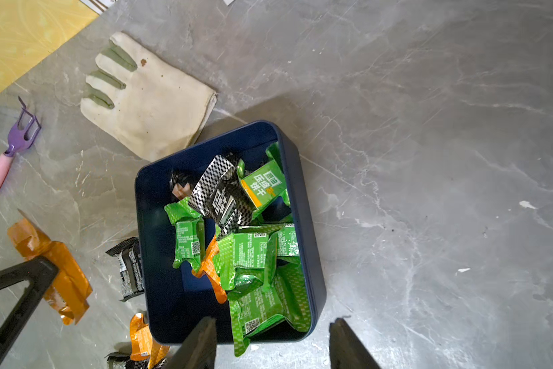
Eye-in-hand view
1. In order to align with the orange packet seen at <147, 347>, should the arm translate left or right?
It's left for the orange packet seen at <147, 347>.
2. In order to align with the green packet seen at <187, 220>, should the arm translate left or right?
It's left for the green packet seen at <187, 220>.
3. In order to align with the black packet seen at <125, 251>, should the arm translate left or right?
It's left for the black packet seen at <125, 251>.
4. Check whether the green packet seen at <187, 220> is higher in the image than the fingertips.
Yes.
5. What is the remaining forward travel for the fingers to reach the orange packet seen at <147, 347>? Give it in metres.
0.123 metres ahead.
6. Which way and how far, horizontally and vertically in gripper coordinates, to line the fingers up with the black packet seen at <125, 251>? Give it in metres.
Go 0.208 metres left and 0.118 metres down.
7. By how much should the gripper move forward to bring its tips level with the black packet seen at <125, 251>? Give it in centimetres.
About 19.7 centimetres, forward only.
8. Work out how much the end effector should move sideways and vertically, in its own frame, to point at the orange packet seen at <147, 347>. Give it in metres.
Shift 0.162 metres left and 0.208 metres down.
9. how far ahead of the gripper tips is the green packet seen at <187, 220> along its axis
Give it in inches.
Around 7.2 inches forward.
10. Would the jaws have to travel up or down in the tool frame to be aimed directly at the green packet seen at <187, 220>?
It's down in the gripper's frame.
